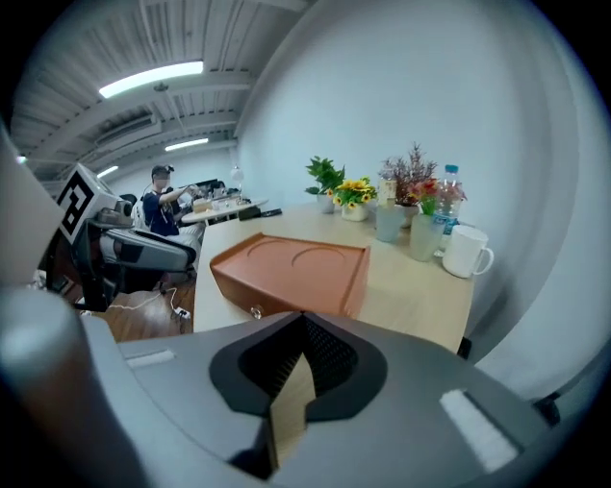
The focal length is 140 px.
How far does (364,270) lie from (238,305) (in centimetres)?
21.0

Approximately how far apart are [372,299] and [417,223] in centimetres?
20.5

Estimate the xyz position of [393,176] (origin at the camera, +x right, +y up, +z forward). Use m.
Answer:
(0.282, 0.218, 0.401)

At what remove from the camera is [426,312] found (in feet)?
0.565

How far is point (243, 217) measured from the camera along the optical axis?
77.9 cm

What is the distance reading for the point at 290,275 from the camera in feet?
0.643

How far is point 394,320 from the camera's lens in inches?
6.91

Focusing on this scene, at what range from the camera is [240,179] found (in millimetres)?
1332

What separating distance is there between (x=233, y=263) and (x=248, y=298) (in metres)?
0.074

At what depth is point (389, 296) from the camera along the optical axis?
8.59 inches

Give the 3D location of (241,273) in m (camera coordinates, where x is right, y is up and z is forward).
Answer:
(-0.095, -0.044, 0.206)

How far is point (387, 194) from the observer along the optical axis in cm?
40.2

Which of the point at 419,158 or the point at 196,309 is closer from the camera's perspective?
the point at 196,309

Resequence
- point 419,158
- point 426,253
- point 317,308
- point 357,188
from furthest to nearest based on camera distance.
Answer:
point 357,188 > point 419,158 > point 426,253 > point 317,308

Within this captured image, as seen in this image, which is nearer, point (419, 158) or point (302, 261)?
point (302, 261)

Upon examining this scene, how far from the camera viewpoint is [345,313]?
0.450 feet

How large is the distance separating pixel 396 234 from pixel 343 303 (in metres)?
0.330
